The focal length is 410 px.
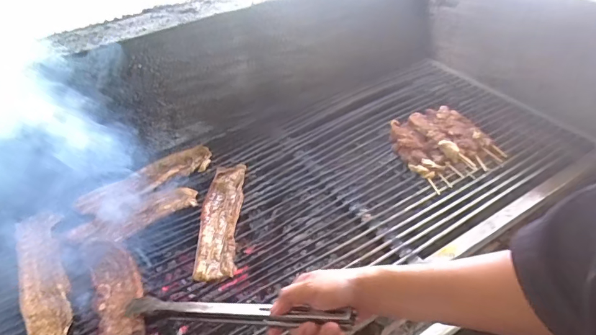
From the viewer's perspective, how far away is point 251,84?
97.5 cm

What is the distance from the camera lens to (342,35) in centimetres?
105.2

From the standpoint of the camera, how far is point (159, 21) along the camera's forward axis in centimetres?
83.3

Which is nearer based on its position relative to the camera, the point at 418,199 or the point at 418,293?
the point at 418,293

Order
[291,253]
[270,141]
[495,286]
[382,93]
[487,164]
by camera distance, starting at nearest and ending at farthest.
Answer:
1. [495,286]
2. [291,253]
3. [487,164]
4. [270,141]
5. [382,93]

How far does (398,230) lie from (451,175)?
17.2cm

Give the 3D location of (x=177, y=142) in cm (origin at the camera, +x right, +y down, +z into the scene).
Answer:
(-28.1, -5.7, 96.2)

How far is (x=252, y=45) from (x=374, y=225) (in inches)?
19.28

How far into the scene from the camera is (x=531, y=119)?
0.94 meters

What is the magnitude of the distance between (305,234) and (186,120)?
1.342 feet

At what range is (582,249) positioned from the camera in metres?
0.37

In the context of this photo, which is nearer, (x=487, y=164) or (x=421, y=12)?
(x=487, y=164)

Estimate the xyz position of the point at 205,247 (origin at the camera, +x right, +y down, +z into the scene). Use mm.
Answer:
(-157, 137, 700)

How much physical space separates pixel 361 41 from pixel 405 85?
0.547 ft

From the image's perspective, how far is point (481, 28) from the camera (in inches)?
42.00

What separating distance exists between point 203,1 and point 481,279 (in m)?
0.80

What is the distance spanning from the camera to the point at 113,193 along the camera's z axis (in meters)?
0.79

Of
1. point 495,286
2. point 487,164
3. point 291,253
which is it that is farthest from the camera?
point 487,164

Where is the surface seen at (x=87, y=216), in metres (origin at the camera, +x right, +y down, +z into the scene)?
(-0.396, 0.093, 0.771)

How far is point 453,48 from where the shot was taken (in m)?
1.10

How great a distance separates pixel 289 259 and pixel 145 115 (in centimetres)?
44.9

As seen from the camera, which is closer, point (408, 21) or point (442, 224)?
point (442, 224)

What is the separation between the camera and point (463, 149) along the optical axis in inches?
31.63
